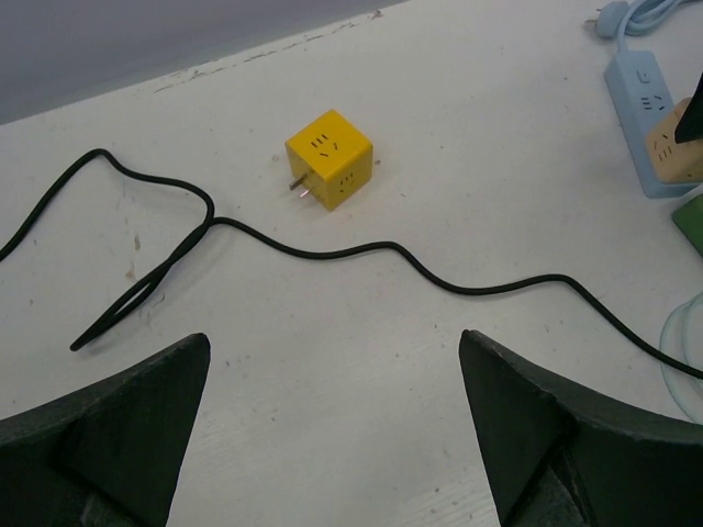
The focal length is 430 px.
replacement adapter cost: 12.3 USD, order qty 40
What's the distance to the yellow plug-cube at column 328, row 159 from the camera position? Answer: around 38.3 centimeters
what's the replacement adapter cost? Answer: The replacement adapter costs 12.3 USD.
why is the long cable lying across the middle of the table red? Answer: It isn't red, it's black.
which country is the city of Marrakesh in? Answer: Marrakesh is in Morocco.
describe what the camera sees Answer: A white surface with a yellow cube plug adapter, a long black cable and a light blue power strip at the upper right, with dark gripper fingers at the bottom.
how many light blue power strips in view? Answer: One
